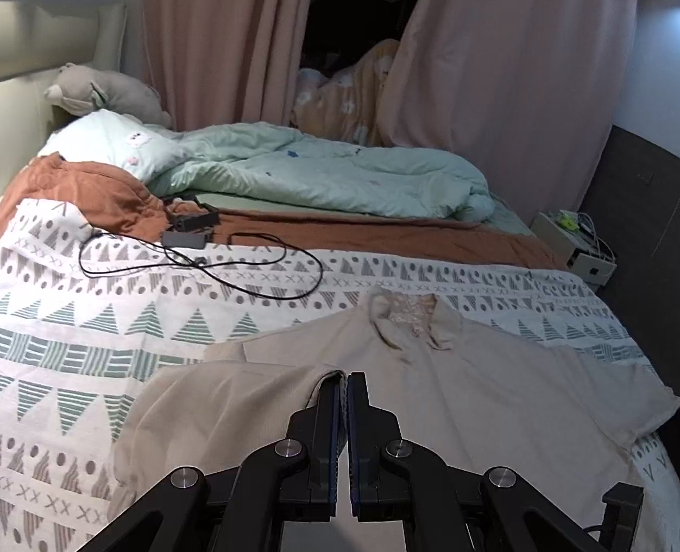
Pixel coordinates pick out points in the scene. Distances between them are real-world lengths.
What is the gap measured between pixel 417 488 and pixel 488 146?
1624 mm

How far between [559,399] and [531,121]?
1.404 m

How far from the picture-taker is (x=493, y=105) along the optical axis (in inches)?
49.86

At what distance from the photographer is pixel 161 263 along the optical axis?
21.91 inches

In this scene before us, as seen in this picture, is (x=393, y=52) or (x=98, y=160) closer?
(x=98, y=160)

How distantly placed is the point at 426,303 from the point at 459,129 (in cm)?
104.8

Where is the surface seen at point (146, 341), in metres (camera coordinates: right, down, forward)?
(-0.275, 0.090, 0.411)

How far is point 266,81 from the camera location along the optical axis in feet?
3.816

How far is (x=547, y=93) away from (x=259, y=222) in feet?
4.982

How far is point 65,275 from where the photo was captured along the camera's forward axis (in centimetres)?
46.8

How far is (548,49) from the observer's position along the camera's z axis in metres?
1.095

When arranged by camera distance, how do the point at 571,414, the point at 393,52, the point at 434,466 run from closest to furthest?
1. the point at 434,466
2. the point at 571,414
3. the point at 393,52

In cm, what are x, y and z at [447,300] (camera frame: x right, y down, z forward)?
(22.1, 4.9, 66.1)

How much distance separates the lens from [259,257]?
2.098ft

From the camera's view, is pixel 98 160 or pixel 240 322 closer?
pixel 240 322

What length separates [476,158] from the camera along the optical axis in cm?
140.4

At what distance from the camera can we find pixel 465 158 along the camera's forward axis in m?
1.391

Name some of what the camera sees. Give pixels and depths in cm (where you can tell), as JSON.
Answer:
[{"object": "rust-brown cover", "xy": [109, 189], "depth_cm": 59.9}, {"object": "black cable", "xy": [207, 271]}, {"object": "pale green duvet", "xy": [315, 172], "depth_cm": 101.0}]
